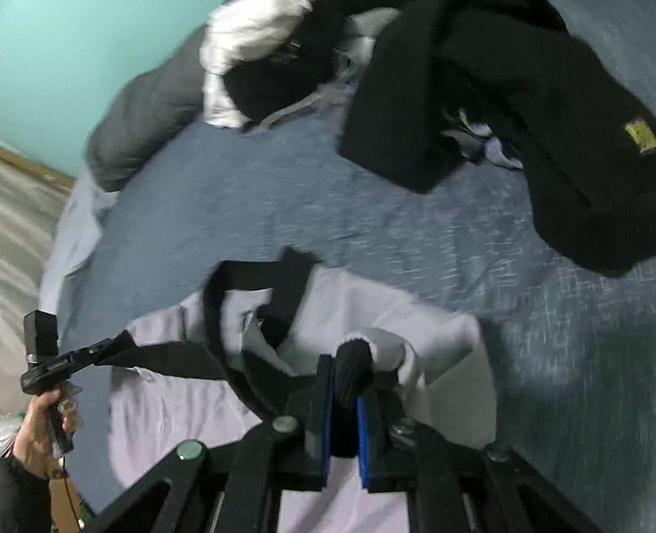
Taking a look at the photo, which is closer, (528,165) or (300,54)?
(528,165)

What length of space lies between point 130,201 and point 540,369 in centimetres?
104.9

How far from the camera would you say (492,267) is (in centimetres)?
21.1

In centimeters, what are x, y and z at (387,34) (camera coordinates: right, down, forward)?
(4.9, -21.0, 21.4)

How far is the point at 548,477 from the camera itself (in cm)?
13.0

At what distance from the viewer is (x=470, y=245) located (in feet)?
0.746

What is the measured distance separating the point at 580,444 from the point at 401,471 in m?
0.178

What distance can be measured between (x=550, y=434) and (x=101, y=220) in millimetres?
1363

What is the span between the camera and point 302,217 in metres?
0.344

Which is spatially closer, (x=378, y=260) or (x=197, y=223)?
(x=378, y=260)

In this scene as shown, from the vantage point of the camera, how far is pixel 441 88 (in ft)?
0.649

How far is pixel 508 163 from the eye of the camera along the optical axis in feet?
0.725

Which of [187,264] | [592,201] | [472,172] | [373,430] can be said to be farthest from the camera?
[187,264]

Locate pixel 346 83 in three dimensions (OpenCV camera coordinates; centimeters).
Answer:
(2.2, -25.2, 36.8)

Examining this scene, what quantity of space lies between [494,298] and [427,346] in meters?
0.063

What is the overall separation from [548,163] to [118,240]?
3.169 feet

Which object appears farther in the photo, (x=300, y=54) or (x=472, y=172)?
(x=300, y=54)

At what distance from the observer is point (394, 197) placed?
0.941 ft

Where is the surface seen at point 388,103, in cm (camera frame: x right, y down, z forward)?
(5.0, -14.2, 23.5)

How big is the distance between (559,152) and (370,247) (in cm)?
18.5

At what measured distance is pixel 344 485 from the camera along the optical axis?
0.181m

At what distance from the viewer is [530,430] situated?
6.01 inches

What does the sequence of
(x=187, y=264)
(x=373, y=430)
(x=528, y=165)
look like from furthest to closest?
(x=187, y=264), (x=528, y=165), (x=373, y=430)
